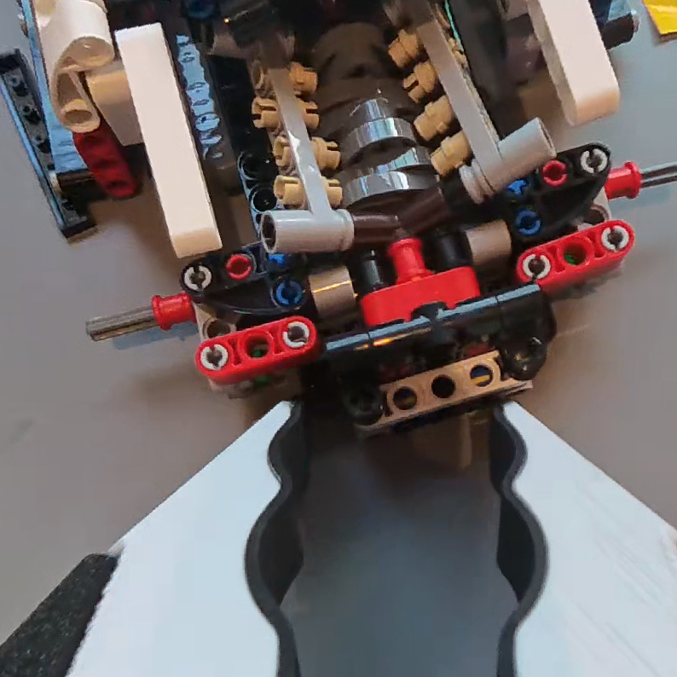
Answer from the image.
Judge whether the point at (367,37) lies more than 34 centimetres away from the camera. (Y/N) N.
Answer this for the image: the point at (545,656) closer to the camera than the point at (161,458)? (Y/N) Y.
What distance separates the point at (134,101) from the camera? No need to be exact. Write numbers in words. Thirteen centimetres.
